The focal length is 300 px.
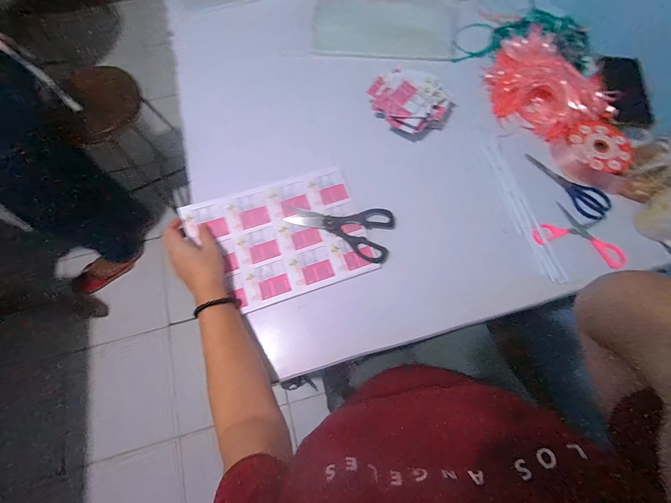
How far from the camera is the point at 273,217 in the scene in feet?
1.78

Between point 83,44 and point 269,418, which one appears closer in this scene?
point 269,418

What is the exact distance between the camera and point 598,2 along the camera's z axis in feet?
2.07

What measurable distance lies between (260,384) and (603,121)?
748 millimetres

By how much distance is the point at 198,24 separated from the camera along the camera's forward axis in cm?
71.8

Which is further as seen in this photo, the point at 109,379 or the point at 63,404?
the point at 109,379

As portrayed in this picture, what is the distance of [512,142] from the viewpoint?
59.4cm

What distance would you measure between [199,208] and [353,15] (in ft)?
1.94

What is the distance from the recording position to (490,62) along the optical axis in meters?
0.67

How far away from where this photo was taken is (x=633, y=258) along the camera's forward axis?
51.9cm

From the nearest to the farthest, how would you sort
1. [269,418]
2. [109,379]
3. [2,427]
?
[269,418] < [2,427] < [109,379]

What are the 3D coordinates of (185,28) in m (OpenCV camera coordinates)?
(-0.349, -0.521, 0.710)

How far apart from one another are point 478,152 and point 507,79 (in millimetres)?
194

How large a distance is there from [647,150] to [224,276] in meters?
0.77

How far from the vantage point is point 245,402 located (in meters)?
0.39

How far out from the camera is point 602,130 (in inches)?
22.08

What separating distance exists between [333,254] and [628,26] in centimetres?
70.9

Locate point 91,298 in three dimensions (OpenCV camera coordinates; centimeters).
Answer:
(-103.4, 19.9, 129.2)

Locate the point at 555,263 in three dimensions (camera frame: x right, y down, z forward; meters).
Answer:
(0.369, 0.020, 0.512)

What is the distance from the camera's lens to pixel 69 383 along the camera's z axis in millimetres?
1135

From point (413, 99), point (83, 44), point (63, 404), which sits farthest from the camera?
point (83, 44)

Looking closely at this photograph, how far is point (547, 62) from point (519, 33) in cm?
11.9

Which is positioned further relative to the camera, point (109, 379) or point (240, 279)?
point (109, 379)
